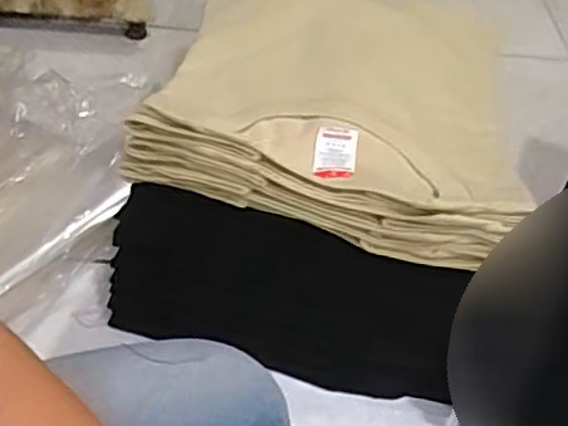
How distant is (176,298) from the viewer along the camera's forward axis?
554 mm

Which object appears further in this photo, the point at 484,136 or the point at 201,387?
the point at 484,136

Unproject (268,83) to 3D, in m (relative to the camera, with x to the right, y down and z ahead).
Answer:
(-0.013, -0.105, 0.586)

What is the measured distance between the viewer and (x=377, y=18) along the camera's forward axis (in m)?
0.624

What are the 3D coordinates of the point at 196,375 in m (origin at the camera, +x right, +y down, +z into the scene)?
(-0.052, 0.097, 0.421)

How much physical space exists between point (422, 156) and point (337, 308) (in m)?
0.130

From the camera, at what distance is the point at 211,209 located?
50.7cm

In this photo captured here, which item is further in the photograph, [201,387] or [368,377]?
[368,377]

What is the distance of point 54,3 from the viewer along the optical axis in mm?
842

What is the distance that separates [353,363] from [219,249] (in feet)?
0.466

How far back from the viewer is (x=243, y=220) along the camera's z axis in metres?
0.506

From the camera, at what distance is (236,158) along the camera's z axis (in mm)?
479

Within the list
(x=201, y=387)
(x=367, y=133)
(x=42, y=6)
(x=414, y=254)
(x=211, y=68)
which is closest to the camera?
(x=201, y=387)

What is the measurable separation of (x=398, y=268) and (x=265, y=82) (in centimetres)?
19.4

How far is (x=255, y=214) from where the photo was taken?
0.503 metres

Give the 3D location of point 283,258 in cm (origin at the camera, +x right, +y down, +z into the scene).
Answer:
(-0.1, 3.2, 51.0)

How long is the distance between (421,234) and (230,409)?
0.174 metres

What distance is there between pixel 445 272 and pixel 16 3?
60.6 cm

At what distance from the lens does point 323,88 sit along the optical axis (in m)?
0.567

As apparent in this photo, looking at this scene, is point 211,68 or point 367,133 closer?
point 367,133

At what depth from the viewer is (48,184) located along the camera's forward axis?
655mm

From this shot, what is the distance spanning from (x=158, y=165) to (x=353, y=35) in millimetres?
216

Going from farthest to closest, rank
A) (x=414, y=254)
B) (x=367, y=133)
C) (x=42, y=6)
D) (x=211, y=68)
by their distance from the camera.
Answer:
(x=42, y=6)
(x=211, y=68)
(x=367, y=133)
(x=414, y=254)
